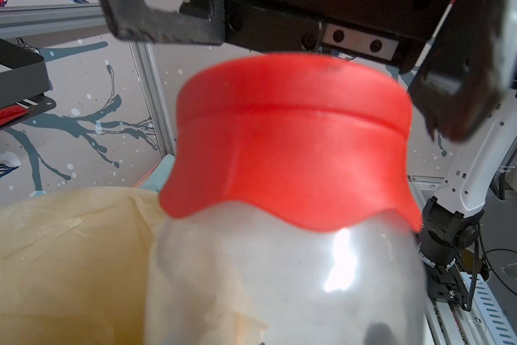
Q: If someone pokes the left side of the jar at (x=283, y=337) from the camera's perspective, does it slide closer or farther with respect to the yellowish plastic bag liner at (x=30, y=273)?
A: farther
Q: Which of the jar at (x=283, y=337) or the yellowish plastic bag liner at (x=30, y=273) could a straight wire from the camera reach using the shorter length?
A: the jar
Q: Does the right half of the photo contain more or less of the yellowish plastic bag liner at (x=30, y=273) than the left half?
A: less
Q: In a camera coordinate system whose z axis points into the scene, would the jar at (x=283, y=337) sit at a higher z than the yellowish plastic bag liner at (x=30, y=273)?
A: no
